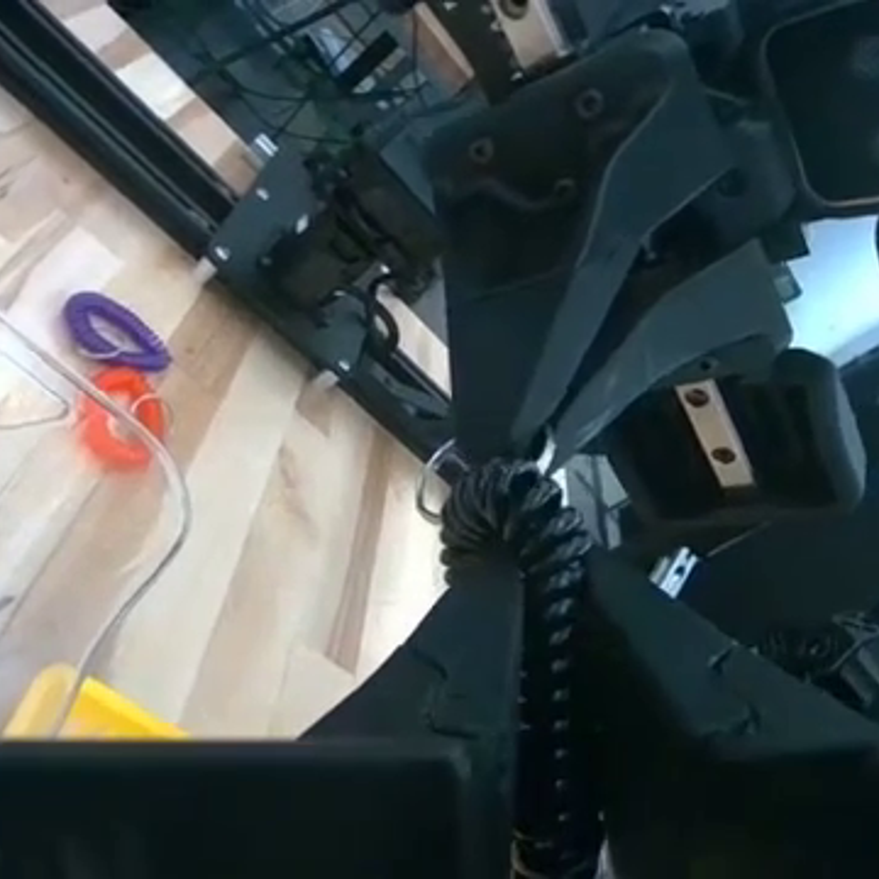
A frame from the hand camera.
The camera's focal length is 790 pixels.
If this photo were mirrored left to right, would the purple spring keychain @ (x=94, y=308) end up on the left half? no
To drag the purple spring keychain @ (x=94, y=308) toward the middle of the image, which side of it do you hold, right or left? right
